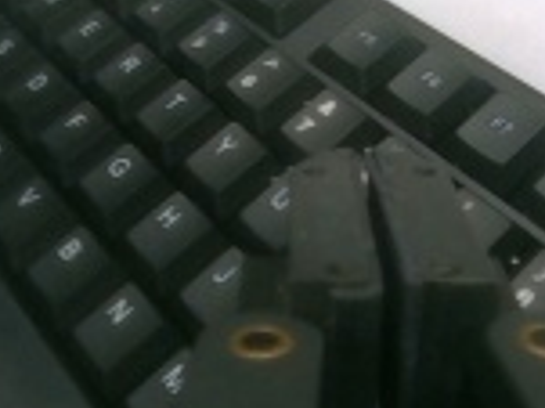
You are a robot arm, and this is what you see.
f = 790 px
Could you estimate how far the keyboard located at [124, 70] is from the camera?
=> 18.0 centimeters.
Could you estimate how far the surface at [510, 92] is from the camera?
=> 15.5 centimeters.
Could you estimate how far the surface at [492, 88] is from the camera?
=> 15.6 centimeters.
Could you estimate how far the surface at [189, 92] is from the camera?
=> 17.1 centimeters.
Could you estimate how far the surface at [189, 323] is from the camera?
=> 14.4 centimeters.
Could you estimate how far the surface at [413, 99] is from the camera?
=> 15.6 centimeters.
